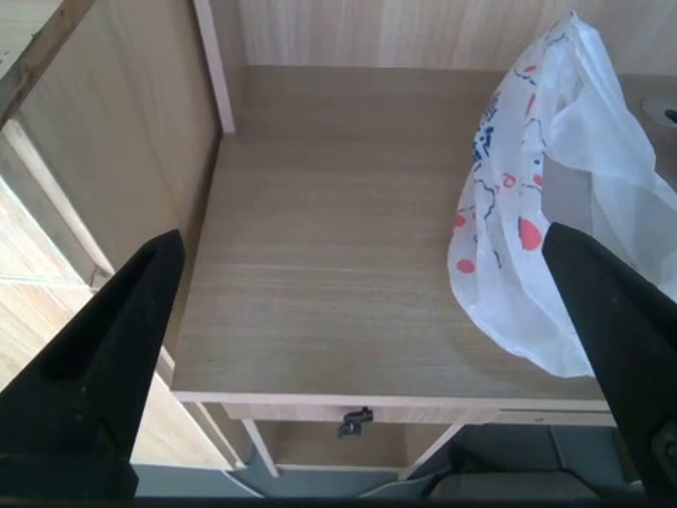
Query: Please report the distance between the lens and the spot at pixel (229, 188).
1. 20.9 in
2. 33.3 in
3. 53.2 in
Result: 1
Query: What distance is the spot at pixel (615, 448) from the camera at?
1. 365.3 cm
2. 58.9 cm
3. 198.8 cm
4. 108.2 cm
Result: 4
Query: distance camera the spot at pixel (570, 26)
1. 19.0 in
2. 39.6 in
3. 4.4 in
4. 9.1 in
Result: 1
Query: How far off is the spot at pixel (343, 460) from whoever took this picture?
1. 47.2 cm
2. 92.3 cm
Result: 2
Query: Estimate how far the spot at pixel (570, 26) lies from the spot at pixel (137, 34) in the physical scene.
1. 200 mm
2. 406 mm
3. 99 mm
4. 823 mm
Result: 2
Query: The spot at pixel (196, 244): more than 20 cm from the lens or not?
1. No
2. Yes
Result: 2
